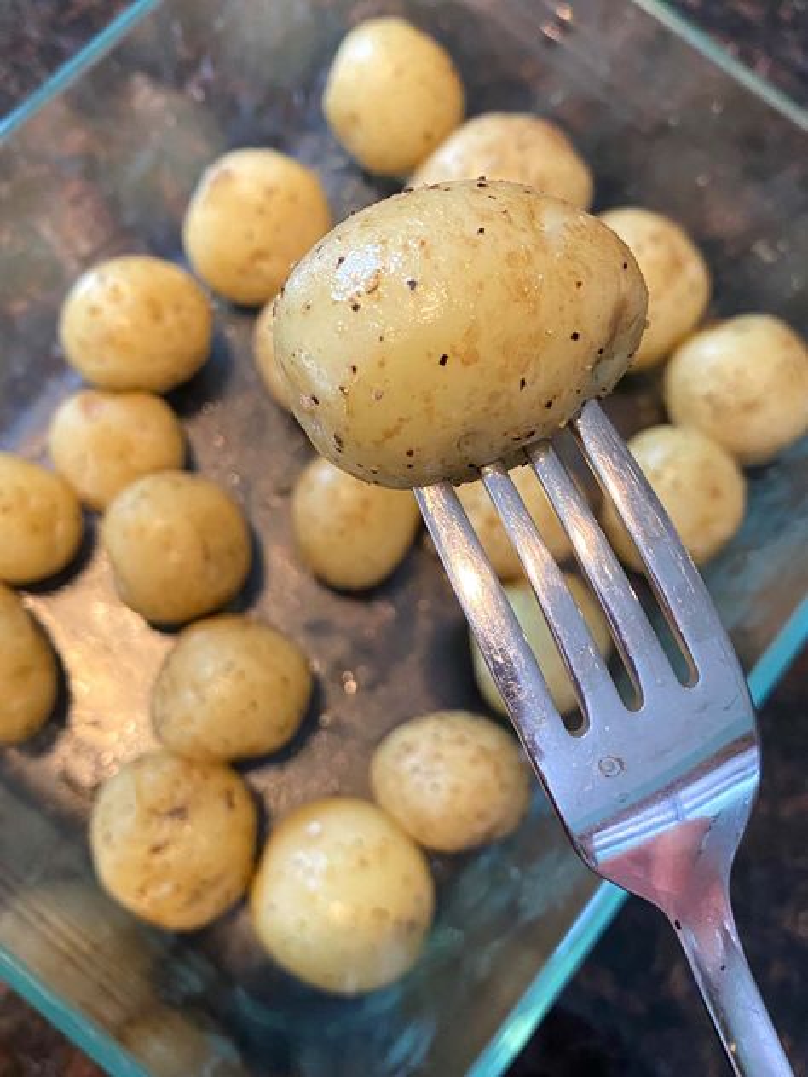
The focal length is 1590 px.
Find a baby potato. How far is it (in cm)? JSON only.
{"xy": [455, 328], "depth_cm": 17.9}
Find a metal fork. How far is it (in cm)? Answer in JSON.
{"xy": [646, 750], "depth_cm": 19.1}
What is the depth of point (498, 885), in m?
0.25
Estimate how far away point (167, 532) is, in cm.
25.5
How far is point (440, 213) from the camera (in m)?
0.18
